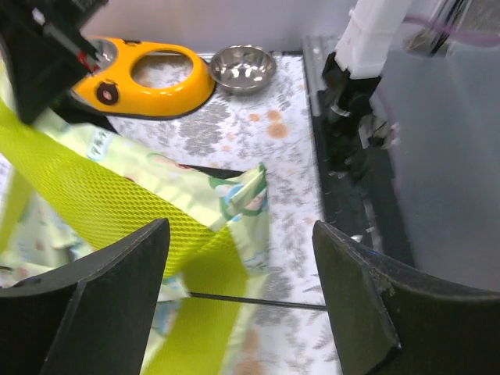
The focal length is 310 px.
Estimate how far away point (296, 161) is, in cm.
54.9
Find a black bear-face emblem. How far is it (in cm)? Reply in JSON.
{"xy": [106, 93], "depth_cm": 59.1}
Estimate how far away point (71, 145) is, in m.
0.285
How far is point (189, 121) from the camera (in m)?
0.599
